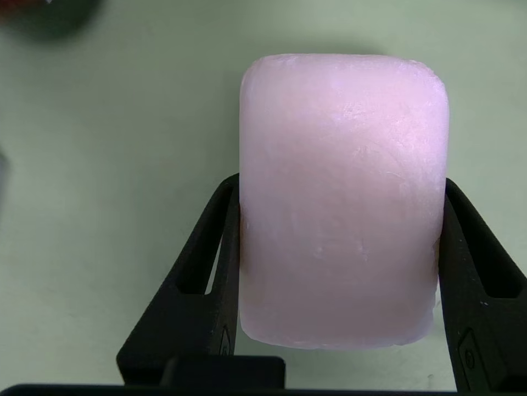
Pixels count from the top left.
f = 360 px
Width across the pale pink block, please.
It's about 63 mm across.
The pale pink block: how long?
I'd put the pale pink block at 91 mm.
